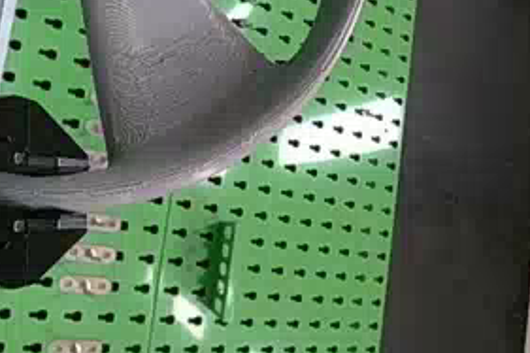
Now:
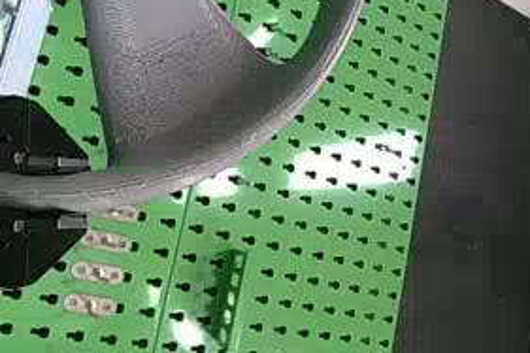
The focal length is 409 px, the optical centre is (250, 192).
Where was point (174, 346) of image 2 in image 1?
[171, 319]
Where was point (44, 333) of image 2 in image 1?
[42, 315]
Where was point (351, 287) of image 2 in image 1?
[341, 251]
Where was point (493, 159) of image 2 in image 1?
[473, 117]
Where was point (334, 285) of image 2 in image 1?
[324, 250]
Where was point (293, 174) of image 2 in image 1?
[276, 144]
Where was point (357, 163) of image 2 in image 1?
[339, 129]
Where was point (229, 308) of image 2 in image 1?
[221, 278]
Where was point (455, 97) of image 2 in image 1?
[433, 57]
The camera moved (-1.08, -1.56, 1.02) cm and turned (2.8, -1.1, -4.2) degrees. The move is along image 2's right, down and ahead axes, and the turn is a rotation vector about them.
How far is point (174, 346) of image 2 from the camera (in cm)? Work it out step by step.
Match in image 1: (171, 319)
Lens distortion: small
Corrected for the turn = (171, 319) rotated by (-2.8, 1.1, 4.2) degrees = (168, 335)
Parallax in y = 335 − 346 = -11 px
Pixels from centre = 335 − 192 = 143 px
Depth = (focal length × move down − pixels from centre × move ahead) / parallax = (409 × (-1.56) − 143 × 1.02) / (-11) = (-638.04 − 145.86) / (-11) = -783.9 / (-11) = 71.3 cm
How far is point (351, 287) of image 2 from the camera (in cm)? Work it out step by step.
Match in image 1: (341, 251)
Lens distortion: small
Corrected for the turn = (341, 251) rotated by (-2.8, 1.1, 4.2) degrees = (345, 279)
Parallax in y = 279 − 287 = -8 px, too small to triangulate
Depth ≈ 83.7 cm
